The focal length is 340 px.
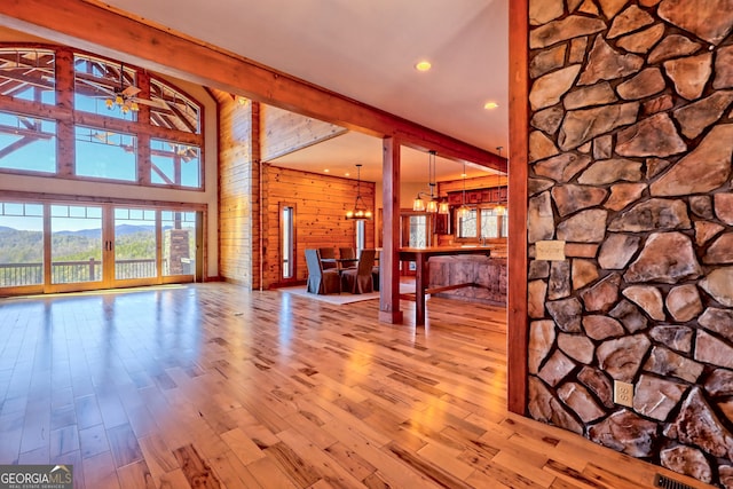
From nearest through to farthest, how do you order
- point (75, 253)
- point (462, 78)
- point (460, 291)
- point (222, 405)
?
1. point (222, 405)
2. point (462, 78)
3. point (460, 291)
4. point (75, 253)

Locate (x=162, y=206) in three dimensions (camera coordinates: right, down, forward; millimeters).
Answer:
(-5190, -959, 8516)

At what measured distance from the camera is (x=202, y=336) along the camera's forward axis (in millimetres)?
4031

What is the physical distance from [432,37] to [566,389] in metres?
2.84

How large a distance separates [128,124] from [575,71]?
30.9ft

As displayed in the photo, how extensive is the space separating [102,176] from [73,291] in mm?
2661

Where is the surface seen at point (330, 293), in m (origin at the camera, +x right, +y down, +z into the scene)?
(-0.78, 1.06, 7.21)

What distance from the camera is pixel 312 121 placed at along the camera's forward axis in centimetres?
599

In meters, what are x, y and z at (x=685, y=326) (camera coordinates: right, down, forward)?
(1.56, 0.40, 1.64)

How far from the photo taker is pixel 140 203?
8.23 m

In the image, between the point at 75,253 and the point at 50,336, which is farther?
the point at 75,253

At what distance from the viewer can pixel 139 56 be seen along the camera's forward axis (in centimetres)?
270

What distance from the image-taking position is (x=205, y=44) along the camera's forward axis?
3000 mm

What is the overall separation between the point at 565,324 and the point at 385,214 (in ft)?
9.85

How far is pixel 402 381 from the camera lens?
2.72m

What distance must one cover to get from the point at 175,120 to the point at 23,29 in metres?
7.23

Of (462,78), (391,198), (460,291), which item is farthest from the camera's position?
(460,291)

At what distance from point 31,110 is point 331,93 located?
721cm

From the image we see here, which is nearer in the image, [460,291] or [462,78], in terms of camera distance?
[462,78]

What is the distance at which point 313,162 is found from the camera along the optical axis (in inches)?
310

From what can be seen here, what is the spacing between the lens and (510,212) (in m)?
2.24

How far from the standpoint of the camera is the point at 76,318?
15.9 feet

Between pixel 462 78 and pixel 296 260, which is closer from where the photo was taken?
pixel 462 78
